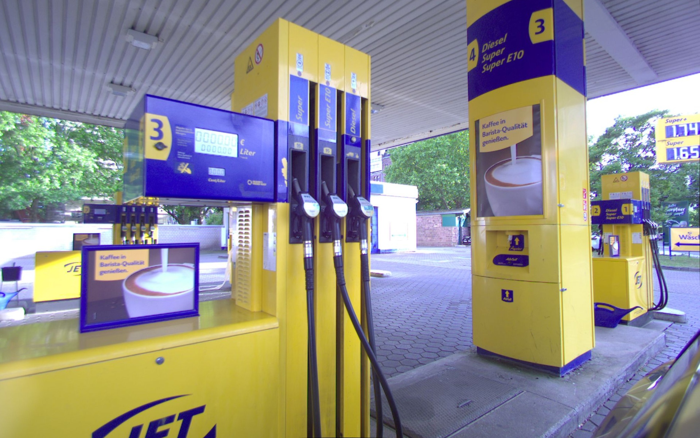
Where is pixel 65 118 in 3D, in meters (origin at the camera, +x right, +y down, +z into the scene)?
(-8.12, -2.68, 10.52)

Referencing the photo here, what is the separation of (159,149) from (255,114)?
0.37 m

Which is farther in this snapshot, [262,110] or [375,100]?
[375,100]

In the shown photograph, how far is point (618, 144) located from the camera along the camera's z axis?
25.8m

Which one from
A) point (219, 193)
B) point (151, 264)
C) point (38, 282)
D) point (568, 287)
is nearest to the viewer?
point (219, 193)

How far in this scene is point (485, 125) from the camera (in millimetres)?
3702

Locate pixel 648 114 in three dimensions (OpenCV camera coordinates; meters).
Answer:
(18.43, -5.87, 22.00)

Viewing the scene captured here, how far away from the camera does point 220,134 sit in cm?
155

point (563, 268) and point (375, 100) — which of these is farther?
point (563, 268)

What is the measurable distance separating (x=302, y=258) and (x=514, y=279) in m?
11.1

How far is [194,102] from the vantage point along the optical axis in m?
1.24

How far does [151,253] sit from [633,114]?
91.0 feet

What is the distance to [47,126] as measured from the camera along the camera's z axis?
3123cm

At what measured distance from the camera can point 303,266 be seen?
14.4 metres

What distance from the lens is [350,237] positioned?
1119 centimetres

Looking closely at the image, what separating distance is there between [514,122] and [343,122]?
2271 mm

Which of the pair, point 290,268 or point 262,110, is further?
point 290,268

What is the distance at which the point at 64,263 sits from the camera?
655cm

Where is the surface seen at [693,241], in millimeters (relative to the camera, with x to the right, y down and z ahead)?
(17514, 1290, 18172)

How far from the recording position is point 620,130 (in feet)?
73.4

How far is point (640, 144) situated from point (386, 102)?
28.7 m

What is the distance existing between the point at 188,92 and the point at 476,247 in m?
3.25

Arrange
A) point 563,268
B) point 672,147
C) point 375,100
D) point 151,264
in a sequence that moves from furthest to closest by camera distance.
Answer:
point 672,147, point 563,268, point 151,264, point 375,100
